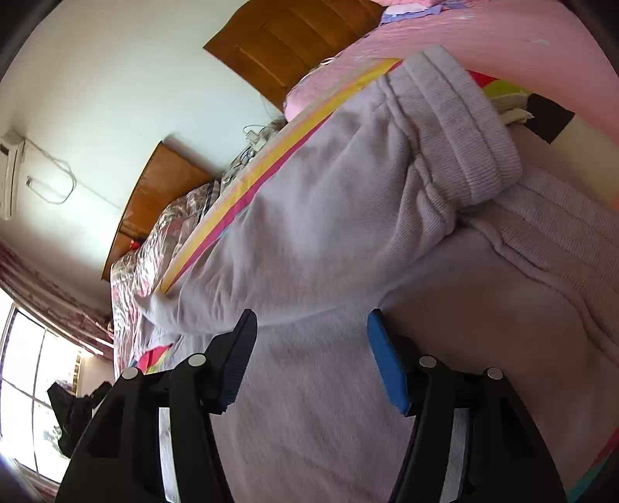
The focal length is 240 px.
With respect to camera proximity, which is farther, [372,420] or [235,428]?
[235,428]

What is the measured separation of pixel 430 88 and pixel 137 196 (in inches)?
70.49

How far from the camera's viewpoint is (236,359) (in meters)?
0.09

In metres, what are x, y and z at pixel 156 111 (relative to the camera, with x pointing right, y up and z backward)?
(-0.944, 0.884, -1.029)

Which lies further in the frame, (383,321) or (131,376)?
(383,321)

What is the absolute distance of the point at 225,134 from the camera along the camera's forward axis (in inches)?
50.59

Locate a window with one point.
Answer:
[35,387]

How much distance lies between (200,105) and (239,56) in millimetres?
396

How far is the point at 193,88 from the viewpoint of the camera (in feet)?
3.33

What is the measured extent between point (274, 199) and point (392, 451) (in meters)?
0.19

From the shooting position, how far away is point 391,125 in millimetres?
114

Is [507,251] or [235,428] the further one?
[235,428]

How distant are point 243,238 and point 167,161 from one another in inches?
57.72

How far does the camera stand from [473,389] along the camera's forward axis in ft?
0.20

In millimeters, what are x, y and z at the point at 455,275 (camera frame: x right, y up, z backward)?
(69, -9, -100)

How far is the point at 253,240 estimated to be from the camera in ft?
0.64

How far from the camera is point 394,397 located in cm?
7.1

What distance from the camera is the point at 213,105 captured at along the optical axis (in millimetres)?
1132

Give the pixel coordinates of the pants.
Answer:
[309, 252]
